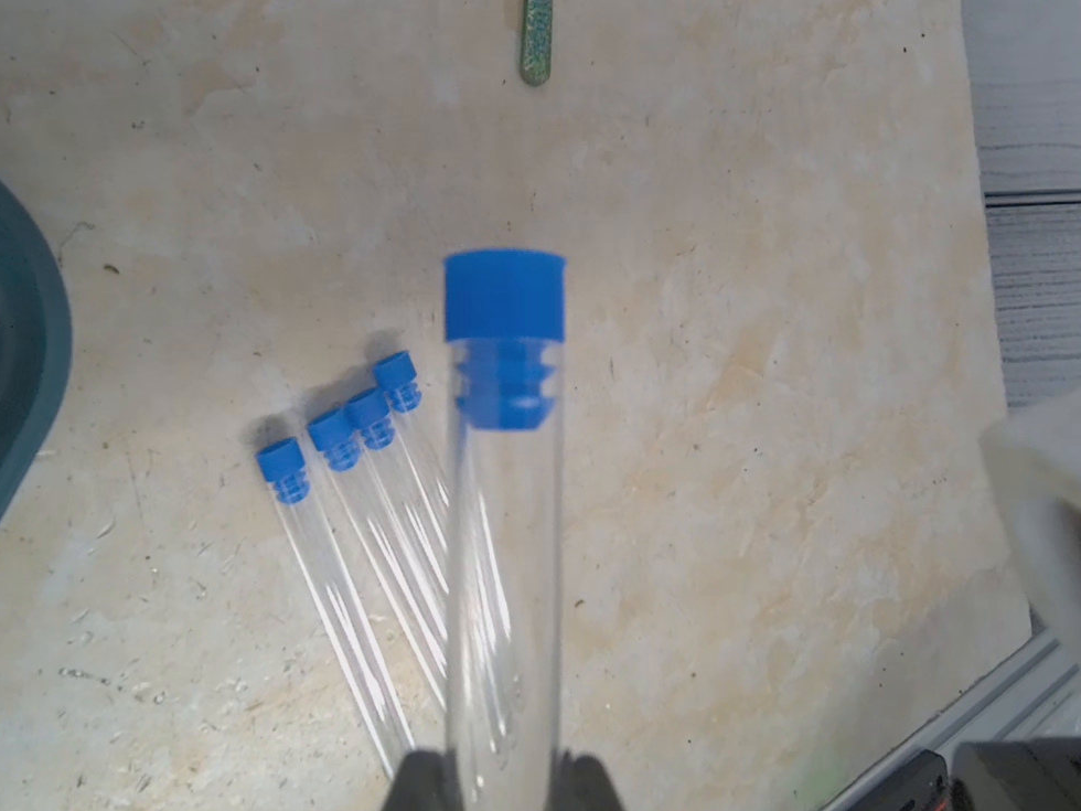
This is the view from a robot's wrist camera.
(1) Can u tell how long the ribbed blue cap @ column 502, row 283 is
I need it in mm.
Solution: 13
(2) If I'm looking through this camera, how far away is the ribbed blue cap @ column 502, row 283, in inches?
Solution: 3.1
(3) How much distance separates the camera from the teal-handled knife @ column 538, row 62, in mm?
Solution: 330
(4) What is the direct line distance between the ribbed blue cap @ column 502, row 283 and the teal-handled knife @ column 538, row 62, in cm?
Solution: 27.7
